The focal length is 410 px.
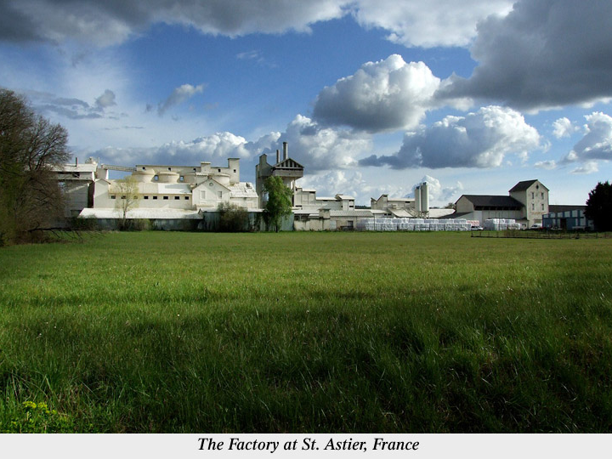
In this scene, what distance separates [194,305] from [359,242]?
26.9 m

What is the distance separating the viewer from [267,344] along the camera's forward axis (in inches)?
148

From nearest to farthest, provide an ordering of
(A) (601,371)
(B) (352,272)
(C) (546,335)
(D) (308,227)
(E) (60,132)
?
(A) (601,371) < (C) (546,335) < (B) (352,272) < (E) (60,132) < (D) (308,227)

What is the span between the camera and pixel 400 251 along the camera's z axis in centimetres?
2063

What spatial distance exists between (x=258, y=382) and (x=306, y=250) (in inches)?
737

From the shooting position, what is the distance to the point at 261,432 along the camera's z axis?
2.53 m

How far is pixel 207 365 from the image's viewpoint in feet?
10.7

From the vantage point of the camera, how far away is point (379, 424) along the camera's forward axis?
2.50 m

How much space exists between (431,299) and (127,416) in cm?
417

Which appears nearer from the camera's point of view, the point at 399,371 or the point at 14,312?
the point at 399,371

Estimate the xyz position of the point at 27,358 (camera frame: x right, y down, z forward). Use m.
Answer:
(-2.33, 1.08, 3.42)

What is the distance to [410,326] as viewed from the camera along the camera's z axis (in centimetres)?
399

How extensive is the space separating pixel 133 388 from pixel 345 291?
14.4 ft

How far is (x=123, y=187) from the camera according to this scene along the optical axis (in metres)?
75.1

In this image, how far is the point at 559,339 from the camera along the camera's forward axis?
3546 mm

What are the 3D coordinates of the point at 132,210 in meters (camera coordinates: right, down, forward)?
(-31.49, -3.45, 73.89)

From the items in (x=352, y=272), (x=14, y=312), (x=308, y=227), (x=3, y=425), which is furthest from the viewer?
(x=308, y=227)

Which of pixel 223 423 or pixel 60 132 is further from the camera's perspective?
pixel 60 132

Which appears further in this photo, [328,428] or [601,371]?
[601,371]

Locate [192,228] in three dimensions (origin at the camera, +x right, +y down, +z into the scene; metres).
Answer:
(-19.79, -0.21, 71.06)

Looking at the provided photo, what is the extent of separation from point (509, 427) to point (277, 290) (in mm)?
5010

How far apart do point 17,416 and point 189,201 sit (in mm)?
78703

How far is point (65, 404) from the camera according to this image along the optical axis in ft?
9.20
